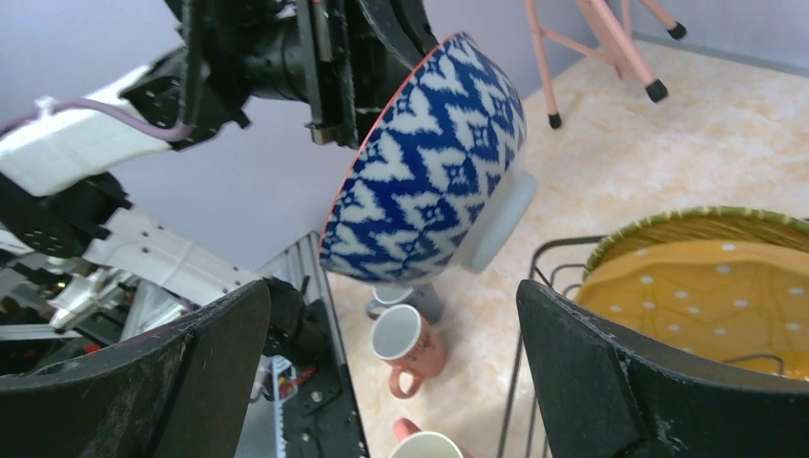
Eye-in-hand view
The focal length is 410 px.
| the yellow dotted plate at pixel <712, 295> distance (gripper tips) | 25.0 cm. |
